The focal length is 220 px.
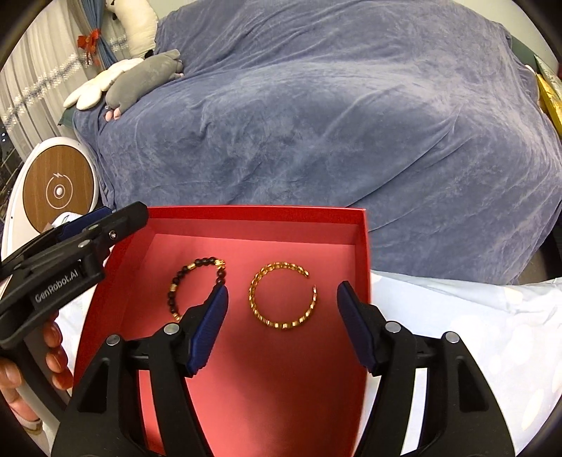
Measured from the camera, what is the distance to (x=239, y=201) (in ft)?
2.285

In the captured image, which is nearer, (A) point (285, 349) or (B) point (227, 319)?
(A) point (285, 349)

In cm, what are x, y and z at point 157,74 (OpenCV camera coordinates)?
(-58.0, -71.9, 69.7)

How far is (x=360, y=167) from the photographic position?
501 mm

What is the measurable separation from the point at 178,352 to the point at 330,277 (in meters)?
0.140

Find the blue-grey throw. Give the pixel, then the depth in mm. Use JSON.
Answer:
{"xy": [351, 123], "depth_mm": 447}

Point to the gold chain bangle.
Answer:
(283, 299)

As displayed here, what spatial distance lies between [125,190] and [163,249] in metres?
0.911

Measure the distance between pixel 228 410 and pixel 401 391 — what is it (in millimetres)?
148

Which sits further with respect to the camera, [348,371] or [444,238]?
[444,238]

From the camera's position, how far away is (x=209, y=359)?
15.0cm

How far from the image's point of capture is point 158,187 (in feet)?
2.585

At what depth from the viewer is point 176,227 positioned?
217 millimetres

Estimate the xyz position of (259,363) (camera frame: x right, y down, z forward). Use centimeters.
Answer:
(-1.7, 10.6, 14.5)

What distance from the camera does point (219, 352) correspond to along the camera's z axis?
0.154m

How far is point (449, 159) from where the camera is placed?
0.407 meters

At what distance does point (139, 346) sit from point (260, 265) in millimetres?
138

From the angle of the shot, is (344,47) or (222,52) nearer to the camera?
(344,47)

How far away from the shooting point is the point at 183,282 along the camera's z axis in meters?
0.195
